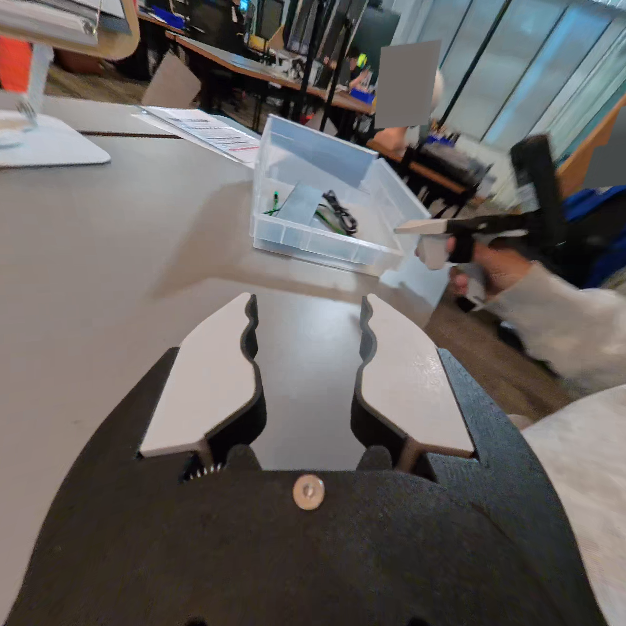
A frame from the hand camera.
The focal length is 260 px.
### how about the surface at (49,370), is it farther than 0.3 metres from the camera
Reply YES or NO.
NO.

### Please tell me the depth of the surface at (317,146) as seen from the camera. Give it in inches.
Depth: 19 inches.

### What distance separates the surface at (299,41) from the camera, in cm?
About 92 centimetres from the camera.

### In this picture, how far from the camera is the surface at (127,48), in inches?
It's about 13 inches away.

